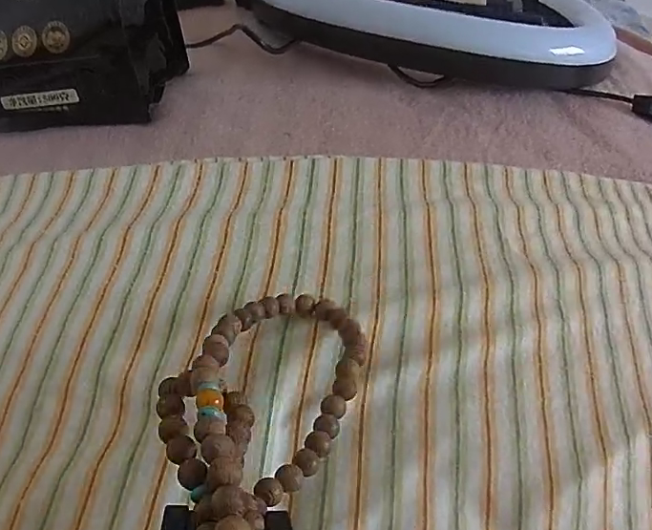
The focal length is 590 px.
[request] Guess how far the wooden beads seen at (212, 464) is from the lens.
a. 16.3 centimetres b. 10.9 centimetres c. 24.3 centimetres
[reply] b. 10.9 centimetres
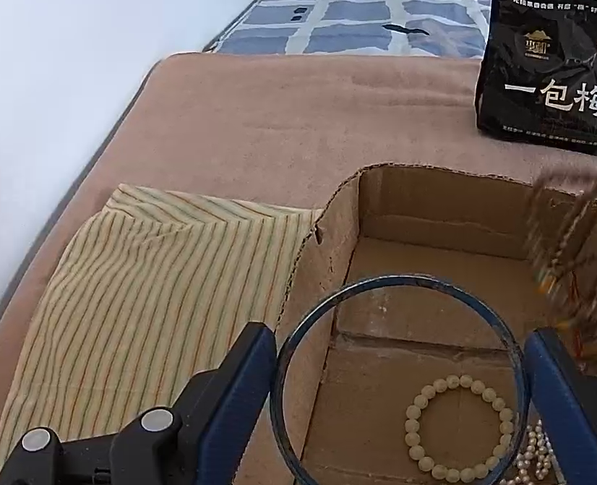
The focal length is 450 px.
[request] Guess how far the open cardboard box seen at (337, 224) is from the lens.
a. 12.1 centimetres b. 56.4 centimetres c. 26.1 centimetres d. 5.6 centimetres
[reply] c. 26.1 centimetres
